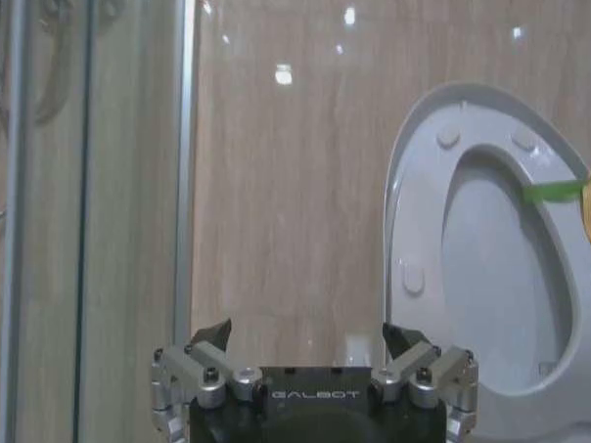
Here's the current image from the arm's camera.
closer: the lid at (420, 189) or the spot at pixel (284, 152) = the lid at (420, 189)
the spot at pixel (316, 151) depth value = 838 millimeters
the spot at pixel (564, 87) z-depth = 865 millimeters
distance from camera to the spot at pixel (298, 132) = 840 millimeters
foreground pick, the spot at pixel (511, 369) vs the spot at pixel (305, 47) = the spot at pixel (511, 369)
